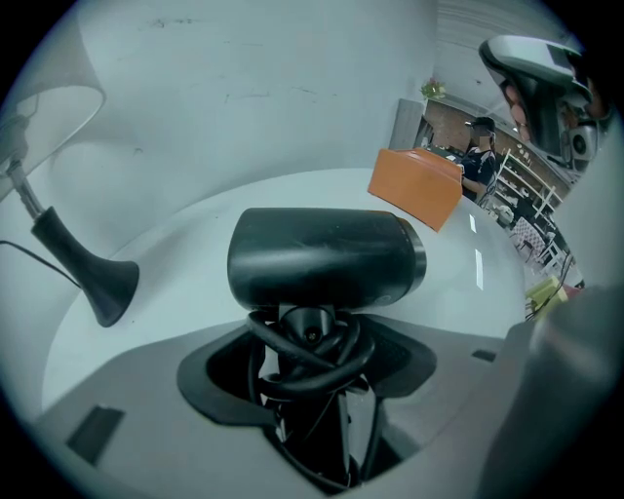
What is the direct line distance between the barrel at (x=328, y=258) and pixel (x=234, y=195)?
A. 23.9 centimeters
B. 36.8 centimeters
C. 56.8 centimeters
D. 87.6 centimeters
A
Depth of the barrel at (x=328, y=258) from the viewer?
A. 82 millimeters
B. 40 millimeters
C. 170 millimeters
A
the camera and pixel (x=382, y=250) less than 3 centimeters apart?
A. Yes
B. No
B
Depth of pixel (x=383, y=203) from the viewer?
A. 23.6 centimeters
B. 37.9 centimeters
A
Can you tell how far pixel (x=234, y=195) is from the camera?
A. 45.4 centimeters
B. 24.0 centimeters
B
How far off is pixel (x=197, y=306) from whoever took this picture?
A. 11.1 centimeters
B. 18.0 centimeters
A
